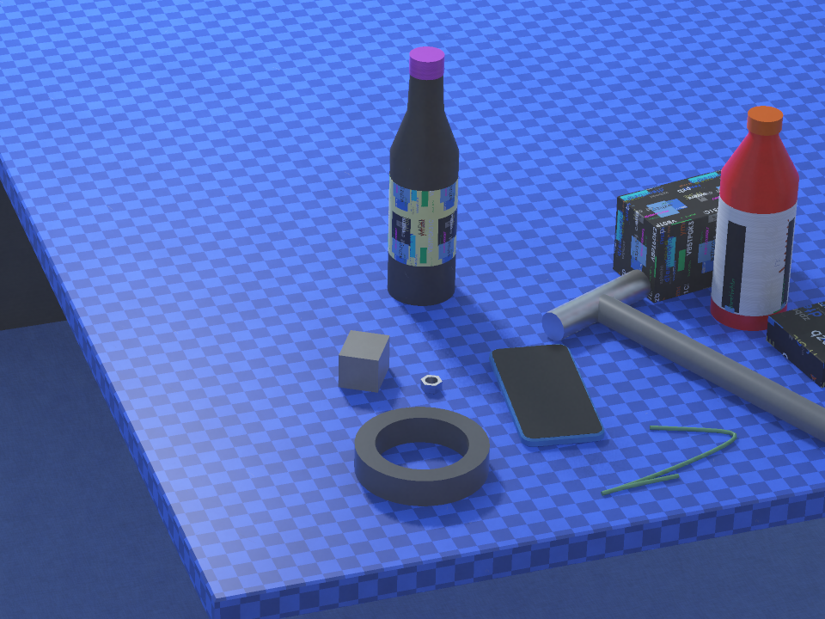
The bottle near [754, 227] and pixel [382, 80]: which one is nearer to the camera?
bottle near [754, 227]
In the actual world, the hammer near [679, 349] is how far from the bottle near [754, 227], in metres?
0.12
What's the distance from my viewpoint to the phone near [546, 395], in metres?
2.63
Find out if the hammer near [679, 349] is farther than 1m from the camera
yes
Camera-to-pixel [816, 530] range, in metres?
4.04
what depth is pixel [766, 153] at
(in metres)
2.67
